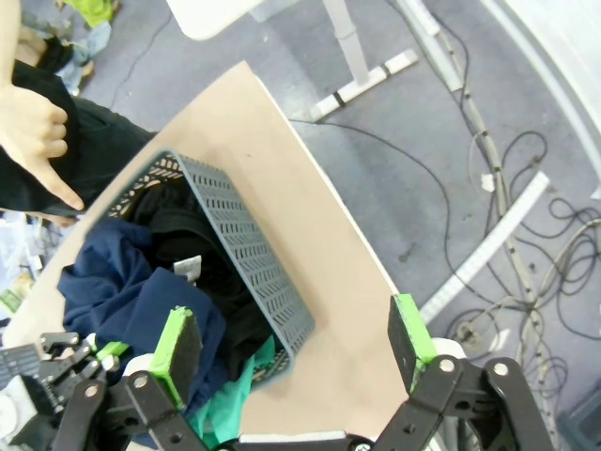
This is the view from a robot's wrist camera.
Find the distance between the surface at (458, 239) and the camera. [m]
about 1.197 m
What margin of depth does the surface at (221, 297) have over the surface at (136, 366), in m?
about 0.272 m
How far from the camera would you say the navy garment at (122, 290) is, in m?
about 0.297 m
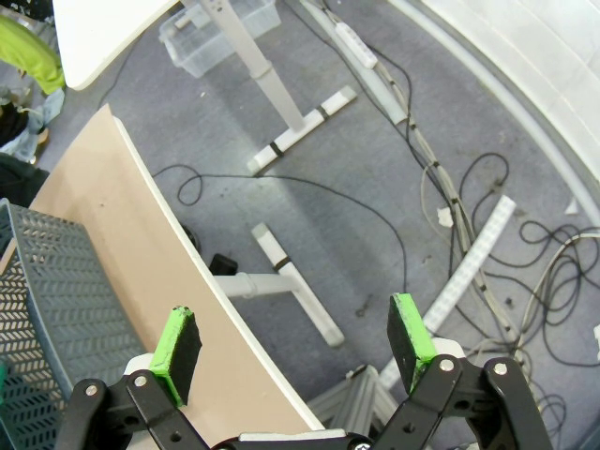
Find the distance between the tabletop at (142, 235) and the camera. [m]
about 0.358 m
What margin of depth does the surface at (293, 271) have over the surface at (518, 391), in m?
about 1.110 m
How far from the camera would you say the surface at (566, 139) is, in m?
about 0.913 m
